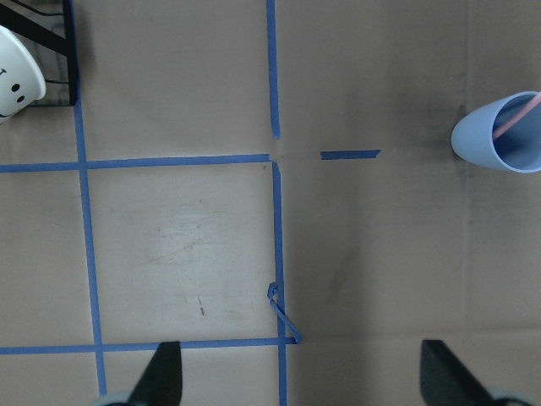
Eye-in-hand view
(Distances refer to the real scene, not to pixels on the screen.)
What is the distance between the point at 10,194 and the point at 372,343, measured point to point? Tell me briefly.

That's roughly 50.0 cm.

What's the spatial distance between the point at 322,314 and the point at 139,25? Tell me briefly.

Best guess: 42.2 cm.

How far away does the point at 277,319 sit from the point where this was shot? Tell me briefly.

Somewhere near 51.0 cm.

